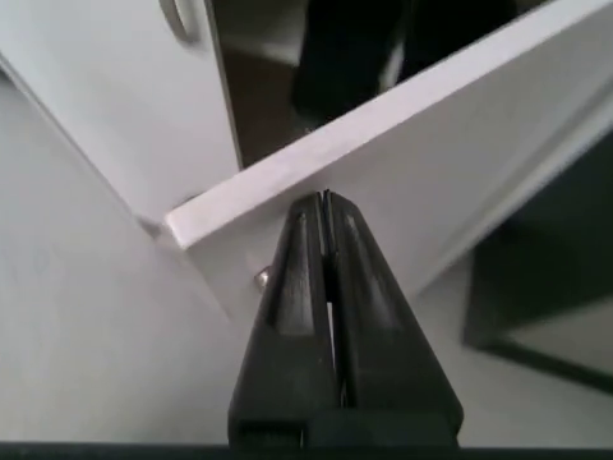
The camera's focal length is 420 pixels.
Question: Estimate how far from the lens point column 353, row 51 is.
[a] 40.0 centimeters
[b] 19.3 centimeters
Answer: a

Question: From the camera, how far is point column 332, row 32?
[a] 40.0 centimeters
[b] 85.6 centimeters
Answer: a

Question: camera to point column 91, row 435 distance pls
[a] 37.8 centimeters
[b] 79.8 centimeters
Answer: b

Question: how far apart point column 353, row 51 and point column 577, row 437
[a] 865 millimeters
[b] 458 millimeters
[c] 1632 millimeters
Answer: a

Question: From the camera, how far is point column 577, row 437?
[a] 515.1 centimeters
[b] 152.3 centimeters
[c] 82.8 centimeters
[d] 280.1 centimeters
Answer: c

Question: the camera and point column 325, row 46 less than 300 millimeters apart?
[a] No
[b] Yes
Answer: a

